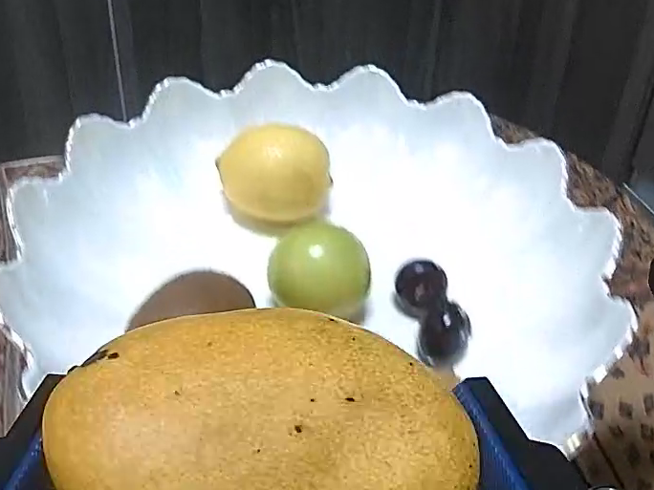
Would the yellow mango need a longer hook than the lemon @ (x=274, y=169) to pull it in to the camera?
no
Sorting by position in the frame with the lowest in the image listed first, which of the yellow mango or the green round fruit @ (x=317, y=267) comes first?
the yellow mango
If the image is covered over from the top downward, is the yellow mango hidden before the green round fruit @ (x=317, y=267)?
no
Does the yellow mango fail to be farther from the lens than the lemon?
yes
